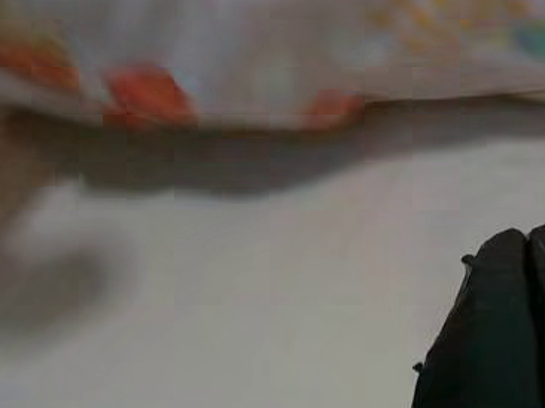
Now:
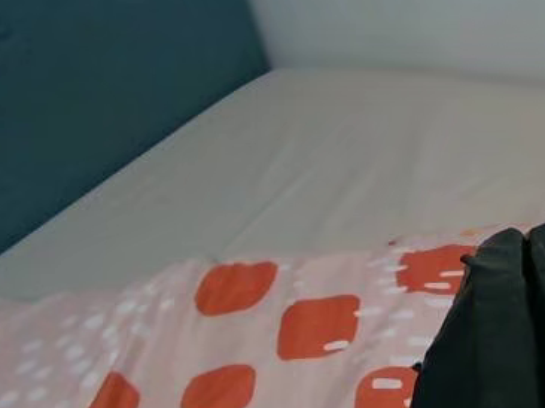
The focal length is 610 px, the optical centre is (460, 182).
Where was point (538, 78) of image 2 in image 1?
out of view
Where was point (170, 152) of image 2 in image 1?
out of view
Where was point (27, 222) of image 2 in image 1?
out of view
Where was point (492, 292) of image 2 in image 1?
on the gripper
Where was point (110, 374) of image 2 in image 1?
out of view
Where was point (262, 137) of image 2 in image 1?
out of view
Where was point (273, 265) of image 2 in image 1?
out of view
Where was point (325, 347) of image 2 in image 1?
out of view
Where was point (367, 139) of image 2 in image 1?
out of view
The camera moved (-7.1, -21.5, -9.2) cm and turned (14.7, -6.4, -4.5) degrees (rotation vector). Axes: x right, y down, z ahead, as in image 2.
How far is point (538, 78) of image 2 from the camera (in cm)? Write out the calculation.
Match in image 1: out of view, so can't triangulate
Depth by eye ≈ 98.9 cm
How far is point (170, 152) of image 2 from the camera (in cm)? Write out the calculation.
Match in image 1: out of view, so can't triangulate
Depth by eye ≈ 102.8 cm
